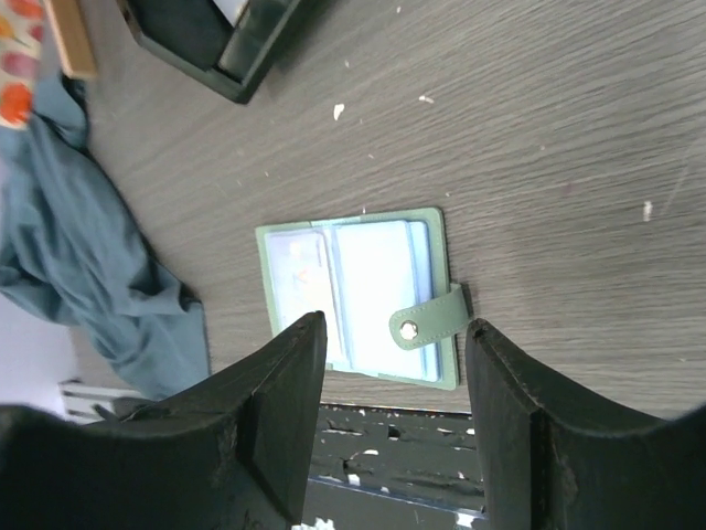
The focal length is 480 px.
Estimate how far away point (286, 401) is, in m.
0.098
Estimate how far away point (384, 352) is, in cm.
29.5
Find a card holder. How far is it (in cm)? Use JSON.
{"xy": [355, 267], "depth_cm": 29.5}
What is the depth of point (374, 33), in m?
0.266
